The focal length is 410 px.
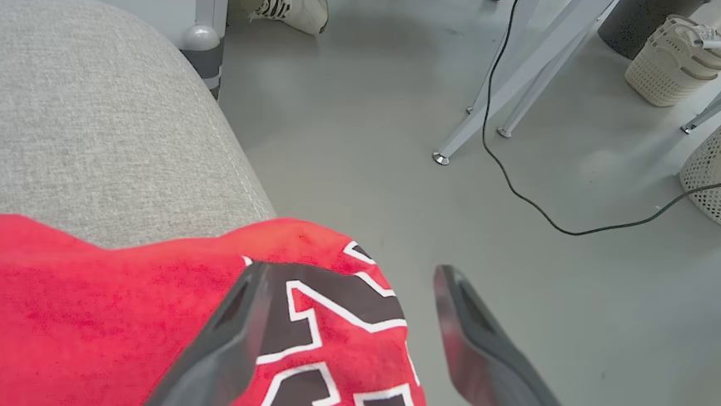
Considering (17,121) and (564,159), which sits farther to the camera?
(564,159)

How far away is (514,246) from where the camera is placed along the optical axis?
2.815 feet

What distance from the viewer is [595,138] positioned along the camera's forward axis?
1.224 m

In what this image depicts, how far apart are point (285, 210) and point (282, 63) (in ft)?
1.337

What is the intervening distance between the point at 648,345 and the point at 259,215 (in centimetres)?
91.3

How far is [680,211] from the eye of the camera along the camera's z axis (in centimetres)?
114.8

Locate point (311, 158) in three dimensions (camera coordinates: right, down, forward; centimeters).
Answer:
(-9.7, -8.6, 81.5)

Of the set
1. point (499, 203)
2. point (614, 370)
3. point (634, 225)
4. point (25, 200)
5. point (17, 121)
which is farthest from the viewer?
point (634, 225)

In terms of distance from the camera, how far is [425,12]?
1322 millimetres

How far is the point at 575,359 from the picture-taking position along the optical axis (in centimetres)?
73.6

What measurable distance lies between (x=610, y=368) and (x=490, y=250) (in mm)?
303

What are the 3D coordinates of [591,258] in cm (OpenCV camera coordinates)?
(50.6, 12.1, 91.3)

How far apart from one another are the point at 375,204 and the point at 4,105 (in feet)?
2.138

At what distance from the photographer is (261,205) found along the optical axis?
0.732ft

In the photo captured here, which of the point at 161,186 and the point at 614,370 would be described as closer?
the point at 161,186

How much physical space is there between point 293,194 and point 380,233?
175 millimetres

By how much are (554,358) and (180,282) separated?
76.3cm

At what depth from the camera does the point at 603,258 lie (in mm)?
926

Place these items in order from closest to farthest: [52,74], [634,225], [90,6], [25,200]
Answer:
[25,200], [52,74], [90,6], [634,225]

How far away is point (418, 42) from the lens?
1.208 m

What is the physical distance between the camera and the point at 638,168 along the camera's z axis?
120.7 cm

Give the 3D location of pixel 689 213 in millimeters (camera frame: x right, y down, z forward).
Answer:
(909, 28, 1159)

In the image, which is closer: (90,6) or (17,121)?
(17,121)
